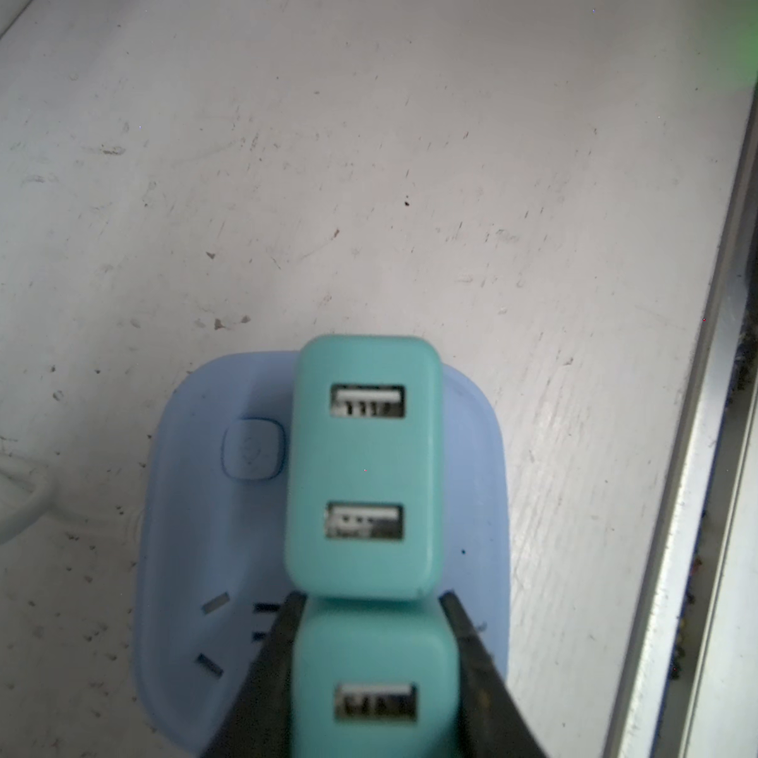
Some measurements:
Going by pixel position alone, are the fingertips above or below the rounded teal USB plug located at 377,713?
above

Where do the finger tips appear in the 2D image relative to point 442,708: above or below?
above

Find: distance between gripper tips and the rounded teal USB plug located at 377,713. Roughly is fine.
about 0.03 m

